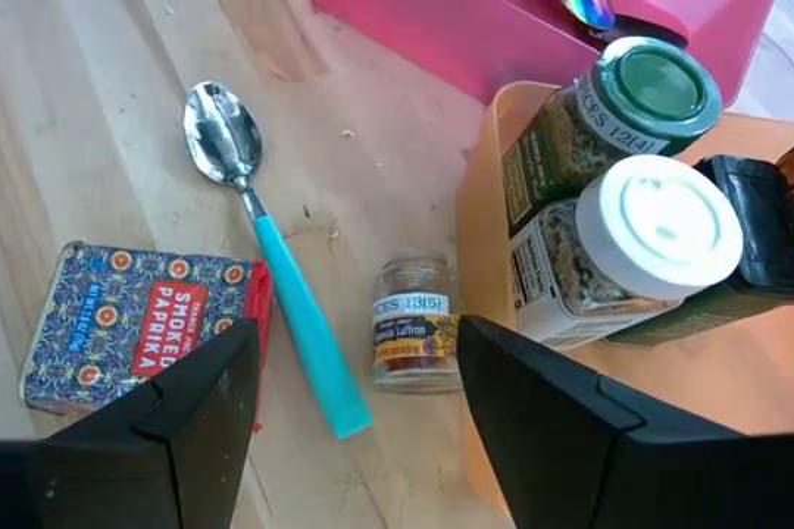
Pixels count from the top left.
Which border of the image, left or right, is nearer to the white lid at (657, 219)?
right
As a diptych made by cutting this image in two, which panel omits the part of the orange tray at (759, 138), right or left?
left
